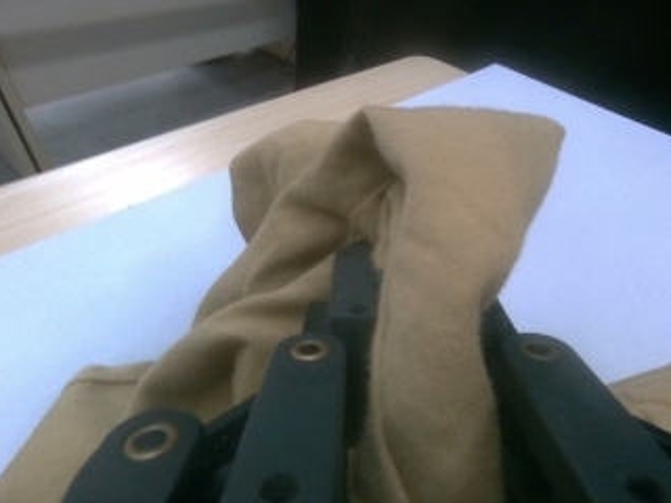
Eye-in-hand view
Q: How far does the surface at <212, 63> lie from the point of view of this shot? Answer in a sentence.
A: The surface at <212, 63> has a depth from the camera of 183.0 centimetres.
Q: The surface at <141, 302> vs the surface at <59, 164>, which is nearer the lens? Answer in a sentence.
A: Between the surface at <141, 302> and the surface at <59, 164>, the one more in the foreground is the surface at <141, 302>.
Q: I want to know how far the surface at <212, 63> is from the surface at <141, 302>. Answer in a sentence.
A: Taking depth into account, the surface at <212, 63> and the surface at <141, 302> are 182.8 centimetres apart.
Q: Quick check: how far is the surface at <628, 474> from the surface at <504, 340>? Answer in a sentence.
A: The real-world distance between the surface at <628, 474> and the surface at <504, 340> is approximately 3.0 centimetres.
Q: Who's farther from the camera here, the surface at <187, 263> or the surface at <474, 374>? Answer in a sentence.
A: As for the surface at <187, 263> and the surface at <474, 374>, the farther away is the surface at <187, 263>.
